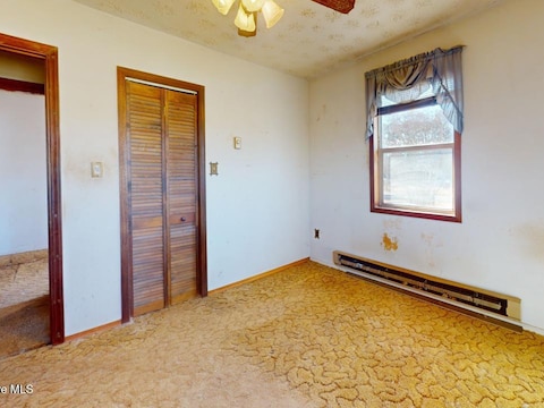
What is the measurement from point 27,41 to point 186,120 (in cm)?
112

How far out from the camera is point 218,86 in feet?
9.97

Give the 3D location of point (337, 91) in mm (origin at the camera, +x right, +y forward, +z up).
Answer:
(816, 3464, 1388)

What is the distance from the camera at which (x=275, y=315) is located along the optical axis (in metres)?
2.51

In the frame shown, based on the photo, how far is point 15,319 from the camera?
271 cm

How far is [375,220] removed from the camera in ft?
10.2

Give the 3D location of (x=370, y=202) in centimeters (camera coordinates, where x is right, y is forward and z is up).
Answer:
(113, 316, 2)

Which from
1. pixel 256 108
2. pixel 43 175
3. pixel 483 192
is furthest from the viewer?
pixel 43 175

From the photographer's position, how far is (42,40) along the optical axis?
86.7 inches

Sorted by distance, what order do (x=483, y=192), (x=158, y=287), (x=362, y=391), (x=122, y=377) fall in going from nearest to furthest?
1. (x=362, y=391)
2. (x=122, y=377)
3. (x=483, y=192)
4. (x=158, y=287)

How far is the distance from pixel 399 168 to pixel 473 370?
188cm

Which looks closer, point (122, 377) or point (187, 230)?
point (122, 377)

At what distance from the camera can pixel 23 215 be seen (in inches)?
192

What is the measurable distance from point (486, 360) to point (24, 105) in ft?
21.2

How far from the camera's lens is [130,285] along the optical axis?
2599 millimetres

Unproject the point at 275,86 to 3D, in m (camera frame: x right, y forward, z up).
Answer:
(0.07, 3.54, 1.43)

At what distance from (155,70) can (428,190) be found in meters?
2.73

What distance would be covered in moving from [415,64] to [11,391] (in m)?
3.69

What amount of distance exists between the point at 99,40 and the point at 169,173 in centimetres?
112

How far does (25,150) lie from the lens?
4.87 m

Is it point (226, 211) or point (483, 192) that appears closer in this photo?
point (483, 192)

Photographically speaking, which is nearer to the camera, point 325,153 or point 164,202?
point 164,202

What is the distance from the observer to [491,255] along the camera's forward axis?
2157mm
